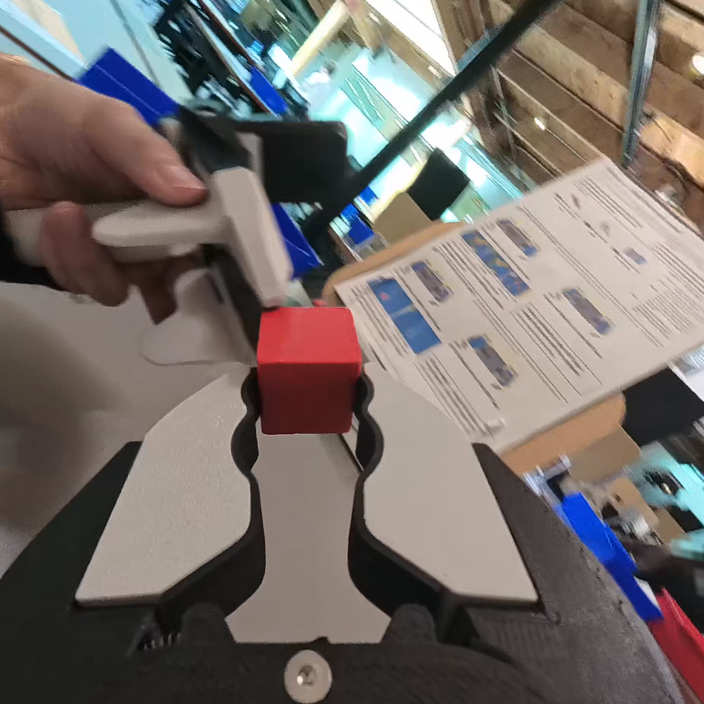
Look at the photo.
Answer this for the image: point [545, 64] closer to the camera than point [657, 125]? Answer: no
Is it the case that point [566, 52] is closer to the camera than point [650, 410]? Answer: no
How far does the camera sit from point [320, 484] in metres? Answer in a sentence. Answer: I'd say 0.4 meters.
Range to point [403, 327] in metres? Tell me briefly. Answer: Roughly 0.5 meters from the viewpoint.
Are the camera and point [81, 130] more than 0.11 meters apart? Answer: yes
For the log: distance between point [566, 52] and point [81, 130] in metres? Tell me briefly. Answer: Around 6.1 meters, point to point.
